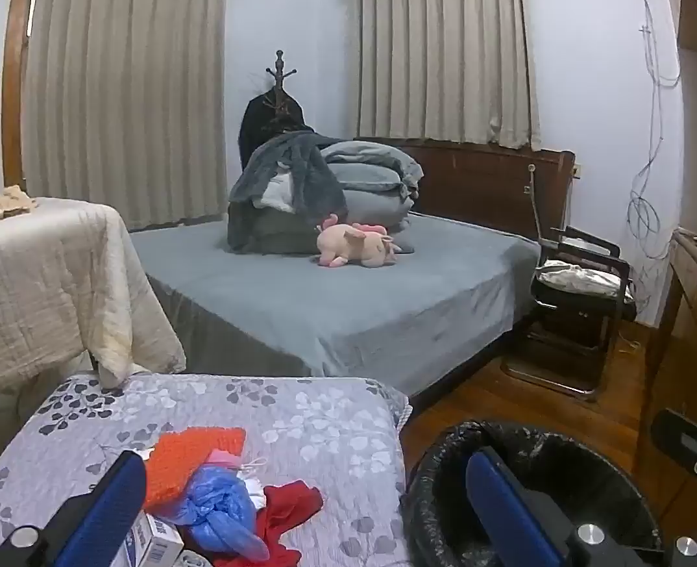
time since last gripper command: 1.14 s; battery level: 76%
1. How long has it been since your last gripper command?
1.14 s
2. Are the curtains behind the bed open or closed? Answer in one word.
Closed
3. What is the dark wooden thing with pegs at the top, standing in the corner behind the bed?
A coat stand
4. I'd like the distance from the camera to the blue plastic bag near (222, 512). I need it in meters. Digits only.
0.30
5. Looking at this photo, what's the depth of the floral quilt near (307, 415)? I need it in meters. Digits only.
0.55
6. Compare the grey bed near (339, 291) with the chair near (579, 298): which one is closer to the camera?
grey bed
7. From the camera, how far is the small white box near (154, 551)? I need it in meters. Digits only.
0.25
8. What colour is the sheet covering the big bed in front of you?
The sheet on the big bed is grey-blue.
